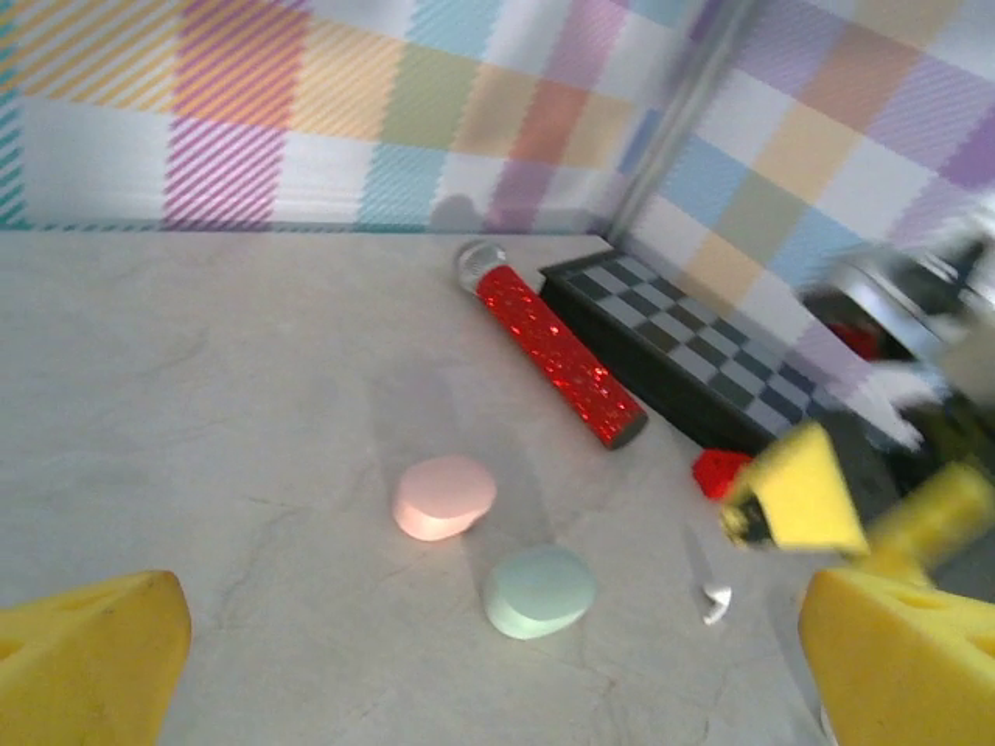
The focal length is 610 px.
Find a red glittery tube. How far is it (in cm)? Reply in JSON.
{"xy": [613, 415], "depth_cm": 44.9}
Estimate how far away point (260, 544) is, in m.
0.292
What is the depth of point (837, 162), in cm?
69.3
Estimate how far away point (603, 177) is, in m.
0.816
